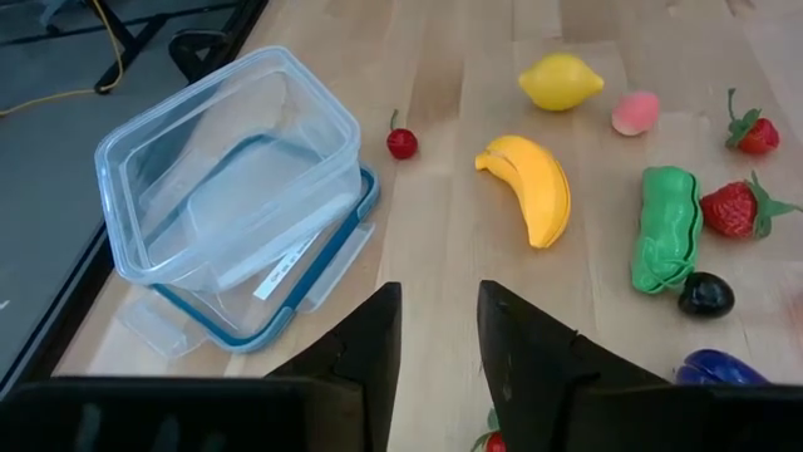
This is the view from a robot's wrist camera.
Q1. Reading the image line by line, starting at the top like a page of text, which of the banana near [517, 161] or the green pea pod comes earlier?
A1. the banana

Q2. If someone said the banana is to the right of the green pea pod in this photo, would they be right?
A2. no

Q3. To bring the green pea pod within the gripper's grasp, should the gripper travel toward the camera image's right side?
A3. yes

